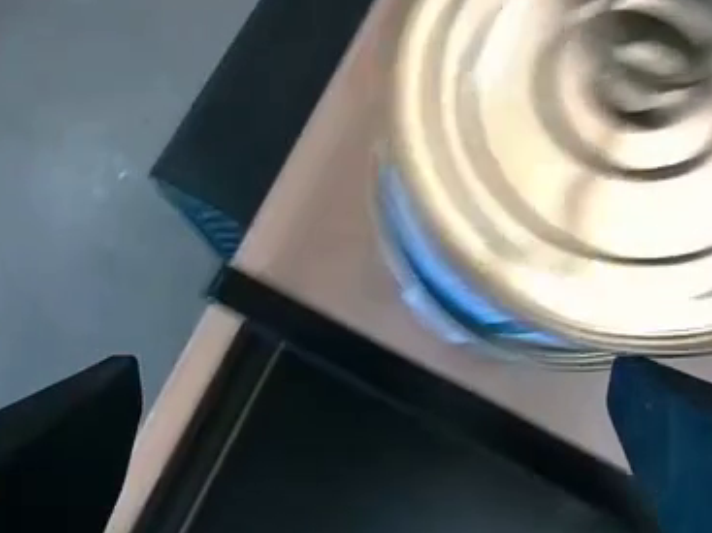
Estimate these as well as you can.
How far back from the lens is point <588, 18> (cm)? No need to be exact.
20 cm

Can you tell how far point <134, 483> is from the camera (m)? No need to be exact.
0.29 m

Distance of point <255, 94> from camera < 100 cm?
yep

